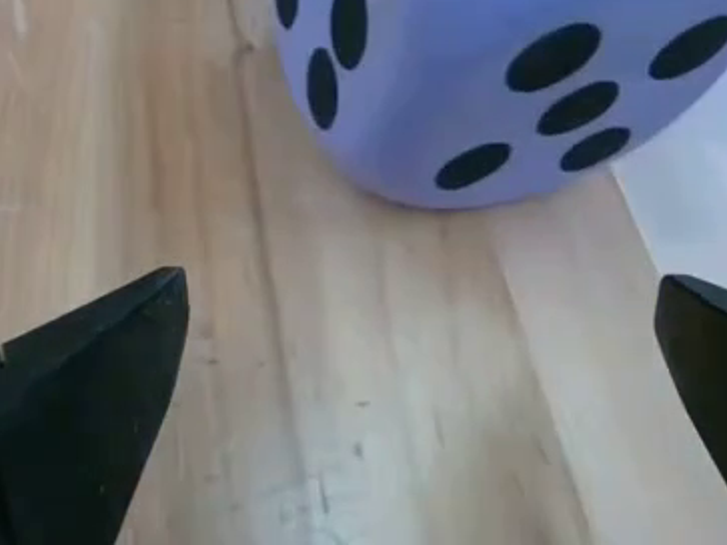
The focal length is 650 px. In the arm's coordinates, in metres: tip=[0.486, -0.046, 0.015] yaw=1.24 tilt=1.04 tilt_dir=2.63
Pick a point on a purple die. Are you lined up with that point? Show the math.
Purple die: at (527, 5)
Spot straight below the gripper: (377, 358)
Offset right in the picture ≈ 0.002 m
Offset up in the picture ≈ 0.028 m
Picture right, in the arm's axes = (cos(yaw), sin(yaw)) = (cos(1.24), sin(1.24)) = (0.325, 0.946)
Picture up, in the arm's axes = (-sin(yaw), cos(yaw)) = (-0.946, 0.325)
Move = offset right * picture right + offset up * picture up = 0.002 * (0.325, 0.946) + 0.028 * (-0.946, 0.325) = (-0.026, 0.011) m
Target = tip + move = (0.486, -0.046) + (-0.026, 0.011) = (0.460, -0.035) m
Length of the move = sqrt((-0.026)^2 + 0.011^2) = 0.028 m
Lined up (within 0.02 m)? 0.028 >= 0.02, so no
